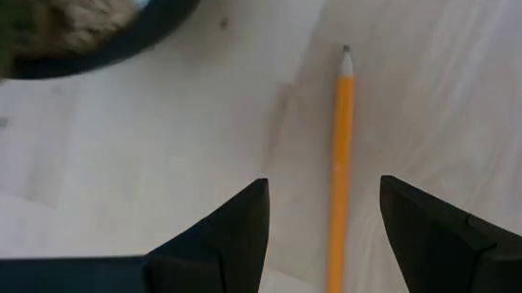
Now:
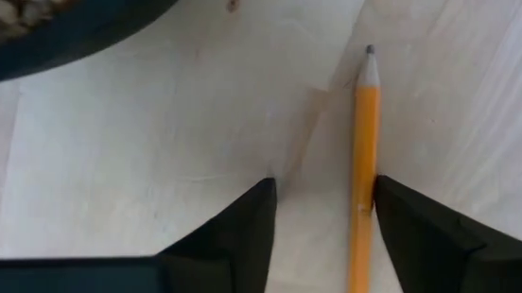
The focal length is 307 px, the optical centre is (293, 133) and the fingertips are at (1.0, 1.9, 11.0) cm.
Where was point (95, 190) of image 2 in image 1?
[133, 163]
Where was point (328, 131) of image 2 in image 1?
[295, 118]
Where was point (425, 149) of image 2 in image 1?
[373, 132]
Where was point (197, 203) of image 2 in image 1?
[204, 173]
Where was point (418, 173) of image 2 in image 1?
[370, 151]
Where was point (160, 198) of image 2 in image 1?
[178, 170]
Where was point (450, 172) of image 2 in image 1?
[396, 151]
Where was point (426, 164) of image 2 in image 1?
[377, 143]
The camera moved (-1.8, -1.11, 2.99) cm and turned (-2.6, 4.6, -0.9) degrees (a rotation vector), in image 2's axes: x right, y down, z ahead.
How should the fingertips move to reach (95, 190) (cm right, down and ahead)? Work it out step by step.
Same point in image 1: (133, 163)
Lens distortion: small
Without the rotation = (133, 163) rotated by (2.6, -4.6, 0.9) degrees = (100, 147)
Disparity in y = 147 - 190 = -43 px
Pixels from centre = 147 - 133 = 14 px
Depth = (focal length * move down - pixels from centre * move ahead) / disparity = (307 * (-1.11) - 14 * 2.99) / (-43) = (-340.77 - 41.86) / (-43) = -382.63 / (-43) = 8.9 cm
Right of the camera = (x - centre x) * depth / focal length = (95 - 293) * 8.9 / 307 = -5.7 cm
Down from the camera = (y - centre y) * depth / focal length = (190 - 133) * 8.9 / 307 = 1.7 cm
Offset = (right, down, depth) - fingertips = (-5.7, 1.7, 8.9) - (1.0, 1.9, 11.0) = (-6.7, -0.2, -2.1) cm
Between the fingers? no
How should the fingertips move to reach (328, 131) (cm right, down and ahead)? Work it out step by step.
Same point in image 1: (295, 118)
Lens distortion: small
Without the rotation = (295, 118) rotated by (2.6, -4.6, 0.9) degrees = (271, 104)
Disparity in x = 271 - 328 = -57 px
Pixels from centre = 271 - 293 = -22 px
Depth = (focal length * move right - pixels from centre * move ahead) / disparity = (307 * (-1.8) - (-22) * 2.99) / (-57) = (-552.6 - (-65.78)) / (-57) = -486.82 / (-57) = 8.5 cm
Right of the camera = (x - centre x) * depth / focal length = (328 - 293) * 8.5 / 307 = 1.0 cm
Down from the camera = (y - centre y) * depth / focal length = (131 - 133) * 8.5 / 307 = -0.1 cm
Offset = (right, down, depth) - fingertips = (1.0, -0.1, 8.5) - (1.0, 1.9, 11.0) = (0.0, -2.0, -2.5) cm
Between the fingers? no
